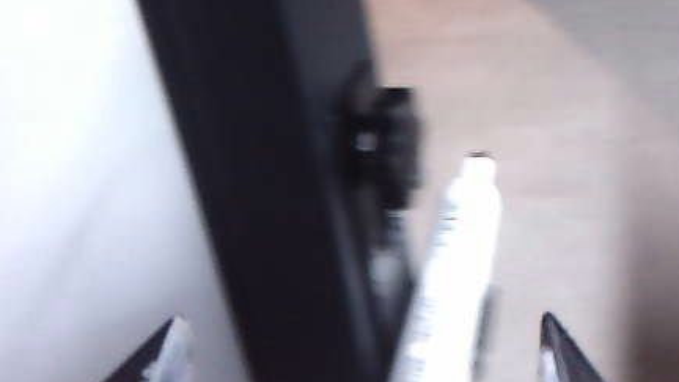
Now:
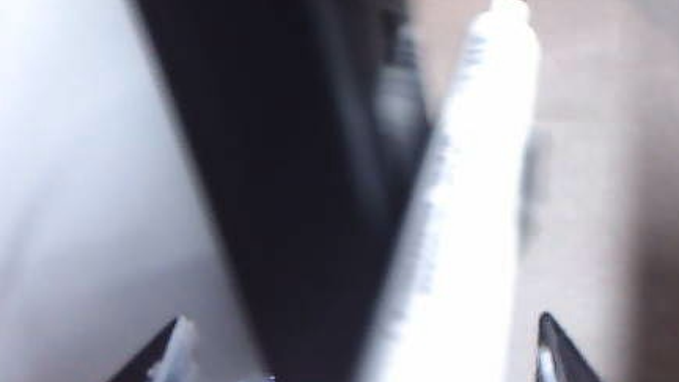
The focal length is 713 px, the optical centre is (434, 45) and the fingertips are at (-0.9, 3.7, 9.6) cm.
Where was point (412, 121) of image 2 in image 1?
[398, 276]
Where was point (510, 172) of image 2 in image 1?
[467, 331]
